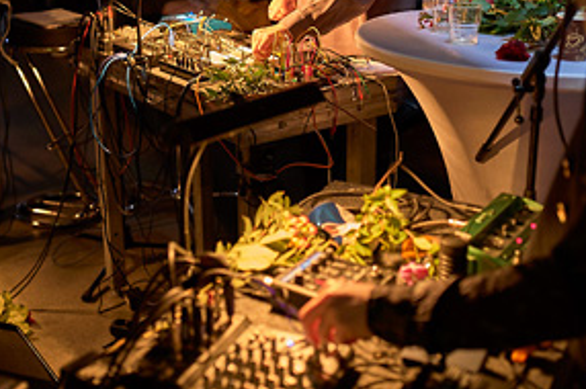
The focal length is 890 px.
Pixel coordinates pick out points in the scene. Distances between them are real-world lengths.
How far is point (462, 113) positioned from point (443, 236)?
0.92 m

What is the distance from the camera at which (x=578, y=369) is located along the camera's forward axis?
1161 millimetres

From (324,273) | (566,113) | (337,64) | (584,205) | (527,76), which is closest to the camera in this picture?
(584,205)

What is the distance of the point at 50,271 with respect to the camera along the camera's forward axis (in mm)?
3416

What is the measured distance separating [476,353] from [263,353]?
29cm

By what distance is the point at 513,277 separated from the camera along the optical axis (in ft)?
3.32

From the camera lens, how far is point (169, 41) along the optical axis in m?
2.90

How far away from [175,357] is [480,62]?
53.2 inches

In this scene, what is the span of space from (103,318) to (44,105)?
10.0 feet

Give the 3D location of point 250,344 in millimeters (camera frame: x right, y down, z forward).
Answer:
(-59, 209, 1271)

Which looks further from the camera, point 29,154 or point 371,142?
point 29,154

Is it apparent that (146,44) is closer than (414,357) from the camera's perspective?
No

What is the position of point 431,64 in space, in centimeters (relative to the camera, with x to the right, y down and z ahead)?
(35, -33, 226)

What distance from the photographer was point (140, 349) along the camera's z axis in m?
1.23

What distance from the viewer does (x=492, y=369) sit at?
4.12 feet

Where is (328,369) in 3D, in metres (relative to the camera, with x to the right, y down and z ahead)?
(0.05, 0.24, 1.24)

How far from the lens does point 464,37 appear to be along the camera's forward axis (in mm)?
2537

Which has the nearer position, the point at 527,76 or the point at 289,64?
the point at 527,76

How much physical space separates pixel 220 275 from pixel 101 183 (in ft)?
5.80

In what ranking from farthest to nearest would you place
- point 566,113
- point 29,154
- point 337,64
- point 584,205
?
1. point 29,154
2. point 337,64
3. point 566,113
4. point 584,205

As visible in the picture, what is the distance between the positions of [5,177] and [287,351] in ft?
11.0

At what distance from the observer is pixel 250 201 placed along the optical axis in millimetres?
2195

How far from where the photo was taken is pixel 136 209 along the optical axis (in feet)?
12.2
